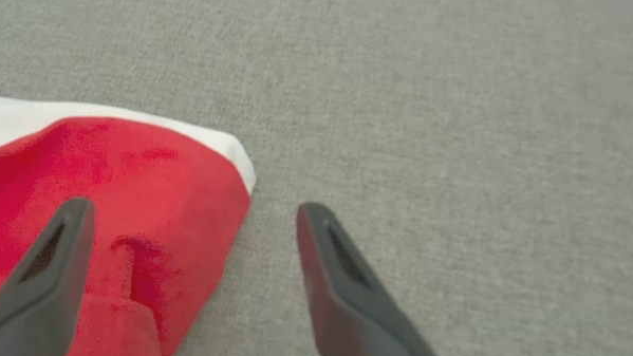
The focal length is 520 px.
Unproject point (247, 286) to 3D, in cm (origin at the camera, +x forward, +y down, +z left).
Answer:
(17.0, 3.6, 2.3)

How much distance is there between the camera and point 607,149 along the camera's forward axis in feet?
0.716

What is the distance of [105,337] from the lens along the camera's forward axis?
0.371 ft

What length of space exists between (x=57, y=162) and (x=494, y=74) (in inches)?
7.16

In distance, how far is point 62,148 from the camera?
146 millimetres

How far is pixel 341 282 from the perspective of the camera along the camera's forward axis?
0.087 meters

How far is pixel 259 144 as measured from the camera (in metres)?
0.205

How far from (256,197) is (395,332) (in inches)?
4.61

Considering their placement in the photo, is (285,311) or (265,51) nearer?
(285,311)

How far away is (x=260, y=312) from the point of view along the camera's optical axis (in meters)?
0.166

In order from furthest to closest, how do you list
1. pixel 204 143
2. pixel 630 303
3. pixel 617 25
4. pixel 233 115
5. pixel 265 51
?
1. pixel 617 25
2. pixel 265 51
3. pixel 233 115
4. pixel 630 303
5. pixel 204 143

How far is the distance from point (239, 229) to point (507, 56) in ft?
0.476

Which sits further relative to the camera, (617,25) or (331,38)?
(617,25)

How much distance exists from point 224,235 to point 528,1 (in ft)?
0.669

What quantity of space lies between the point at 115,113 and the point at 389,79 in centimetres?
12.1

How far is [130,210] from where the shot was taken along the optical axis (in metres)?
0.130

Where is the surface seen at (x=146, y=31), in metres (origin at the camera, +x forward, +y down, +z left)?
(0.241, -0.072, 0.082)

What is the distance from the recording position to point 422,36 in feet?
0.826

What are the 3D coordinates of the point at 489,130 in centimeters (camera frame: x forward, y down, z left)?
(21.8, -1.8, -6.5)

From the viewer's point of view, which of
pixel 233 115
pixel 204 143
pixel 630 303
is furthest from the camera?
pixel 233 115

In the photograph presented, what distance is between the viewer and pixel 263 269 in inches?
6.87

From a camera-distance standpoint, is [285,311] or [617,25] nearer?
[285,311]

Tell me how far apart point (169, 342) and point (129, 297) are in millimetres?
28
